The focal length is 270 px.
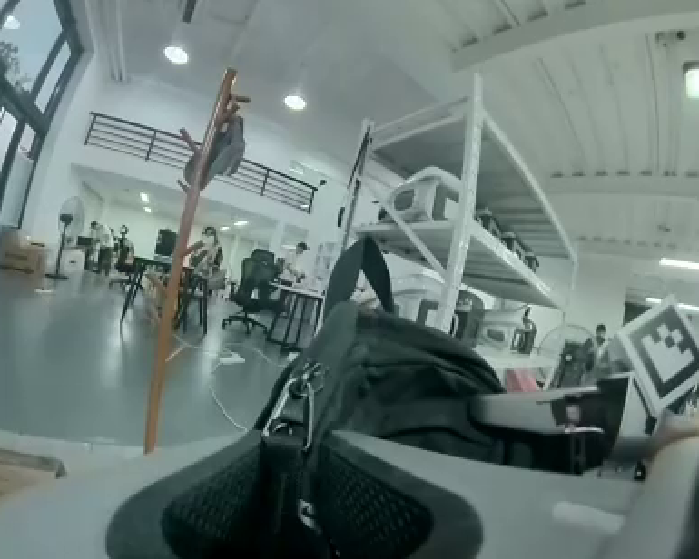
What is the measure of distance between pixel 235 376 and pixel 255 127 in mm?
6171

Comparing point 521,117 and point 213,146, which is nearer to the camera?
point 213,146

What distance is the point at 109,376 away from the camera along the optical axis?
1.288 meters

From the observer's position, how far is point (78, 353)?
1370 mm

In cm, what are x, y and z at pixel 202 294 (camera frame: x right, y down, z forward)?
(-175.9, 17.2, 298.6)

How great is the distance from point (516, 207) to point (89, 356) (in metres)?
2.988

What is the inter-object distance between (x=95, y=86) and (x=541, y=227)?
7.430 metres

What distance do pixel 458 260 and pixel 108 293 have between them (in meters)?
4.612

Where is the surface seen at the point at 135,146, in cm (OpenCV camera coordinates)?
(-445.8, -304.5, 452.6)

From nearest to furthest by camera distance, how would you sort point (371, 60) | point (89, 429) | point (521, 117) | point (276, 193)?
point (89, 429) < point (521, 117) < point (371, 60) < point (276, 193)

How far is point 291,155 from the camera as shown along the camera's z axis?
6585 millimetres

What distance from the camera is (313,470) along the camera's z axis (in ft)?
0.303

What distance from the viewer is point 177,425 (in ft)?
3.627

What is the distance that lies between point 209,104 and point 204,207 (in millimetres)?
2484

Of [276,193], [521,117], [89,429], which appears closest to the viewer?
[89,429]

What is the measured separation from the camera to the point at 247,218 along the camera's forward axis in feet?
20.275

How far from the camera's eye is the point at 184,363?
1.855 m

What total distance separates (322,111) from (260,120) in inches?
61.65

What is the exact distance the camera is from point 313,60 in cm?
429.0

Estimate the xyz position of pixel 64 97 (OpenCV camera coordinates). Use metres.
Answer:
(-4.871, -3.540, 2.820)

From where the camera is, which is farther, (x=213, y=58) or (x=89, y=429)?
(x=213, y=58)

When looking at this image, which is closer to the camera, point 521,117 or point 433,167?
point 433,167

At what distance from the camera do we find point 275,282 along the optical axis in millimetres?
3543
